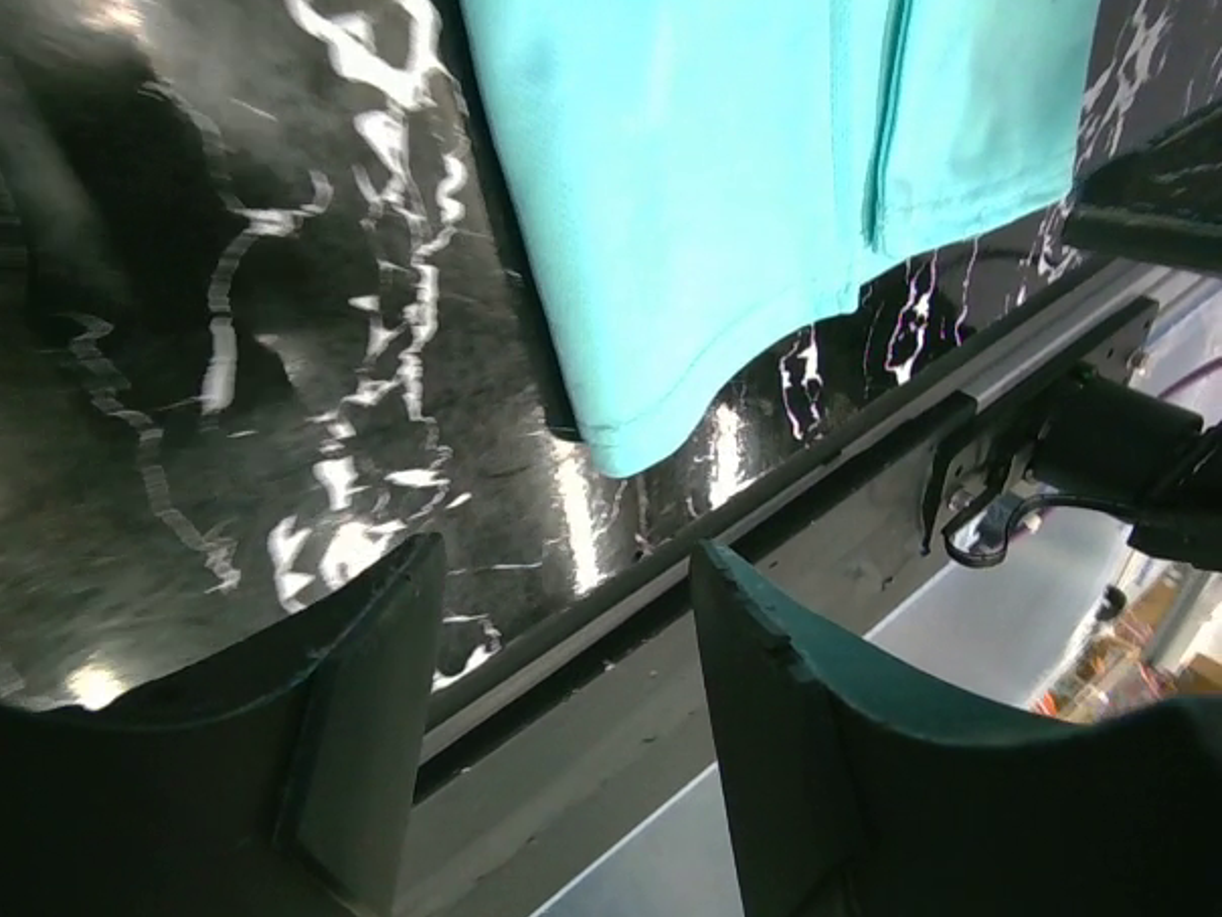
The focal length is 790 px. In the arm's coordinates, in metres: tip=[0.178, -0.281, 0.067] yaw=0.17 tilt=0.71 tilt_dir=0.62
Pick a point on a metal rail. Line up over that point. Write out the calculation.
Metal rail: at (777, 488)
Where the gripper would land: (419, 427)
Offset right in the image: about 0.146 m
Offset up in the image: about -0.079 m
Image right, in the arm's axes = (cos(yaw), sin(yaw)) = (cos(0.17), sin(0.17)) = (0.986, 0.169)
Image up, in the arm's axes = (-sin(yaw), cos(yaw)) = (-0.169, 0.986)
Move = offset right * image right + offset up * image up = 0.146 * (0.986, 0.169) + (-0.079) * (-0.169, 0.986) = (0.157, -0.053) m
New position = tip + move = (0.178, -0.281) + (0.157, -0.053) = (0.335, -0.334) m
Distance to move = sqrt(0.157^2 + (-0.053)^2) = 0.166 m
Lined up already (within 0.02 m)? 0.166 >= 0.02, so no
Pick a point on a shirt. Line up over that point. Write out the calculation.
Shirt: at (737, 164)
Where the gripper would land: (419, 427)
Offset right in the image: about 0.089 m
Offset up in the image: about 0.051 m
Image right, in the arm's axes = (cos(yaw), sin(yaw)) = (cos(0.17), sin(0.17)) = (0.986, 0.169)
Image up, in the arm's axes = (-sin(yaw), cos(yaw)) = (-0.169, 0.986)
Move = offset right * image right + offset up * image up = 0.089 * (0.986, 0.169) + 0.051 * (-0.169, 0.986) = (0.079, 0.065) m
New position = tip + move = (0.178, -0.281) + (0.079, 0.065) = (0.257, -0.216) m
Distance to move = sqrt(0.079^2 + 0.065^2) = 0.102 m
Lined up already (within 0.02 m)? 0.102 >= 0.02, so no
